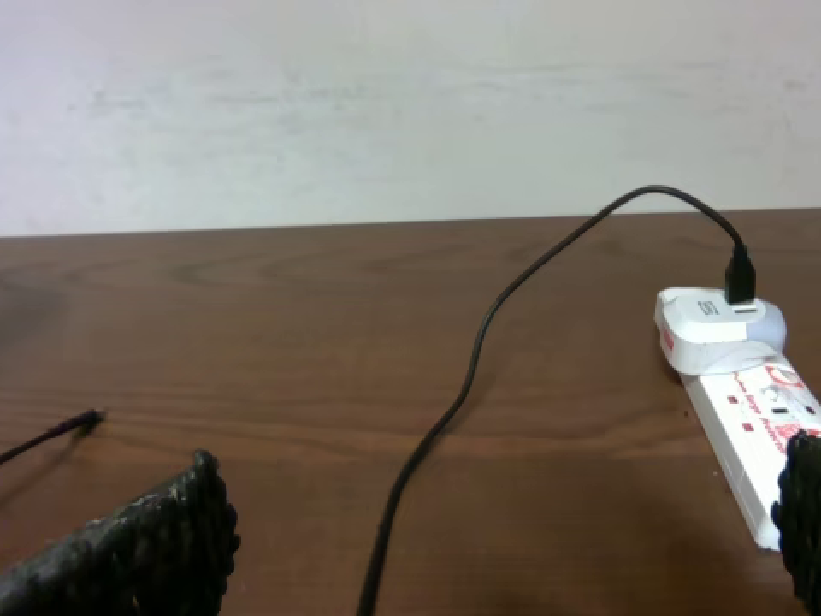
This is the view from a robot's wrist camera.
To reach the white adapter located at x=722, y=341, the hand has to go right.
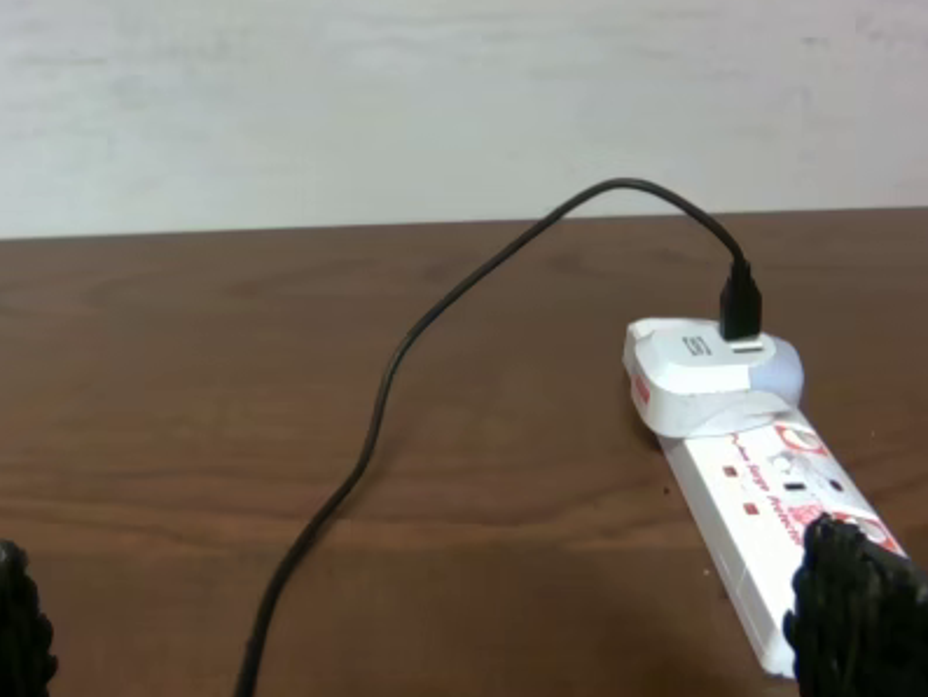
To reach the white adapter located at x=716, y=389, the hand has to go right.
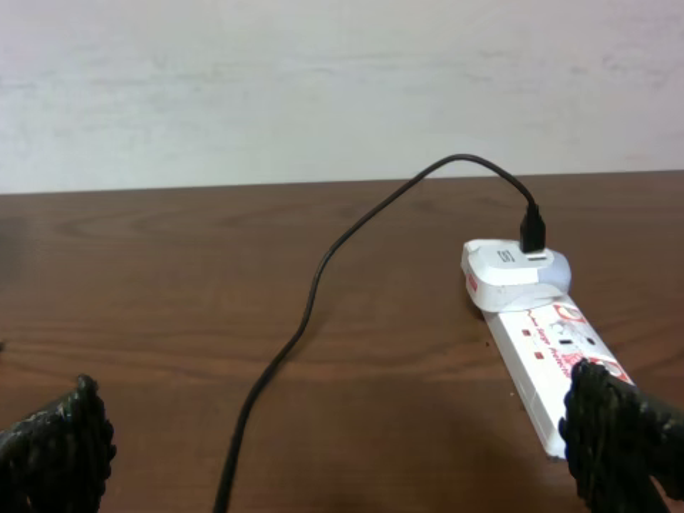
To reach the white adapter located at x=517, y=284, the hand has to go right.
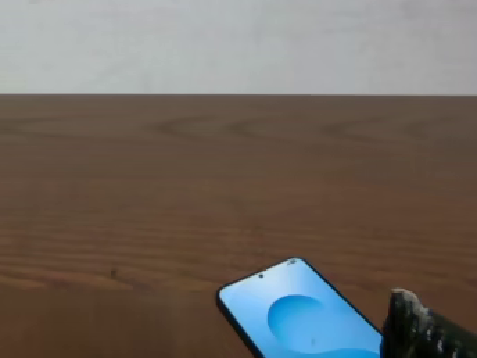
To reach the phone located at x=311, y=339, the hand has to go right.
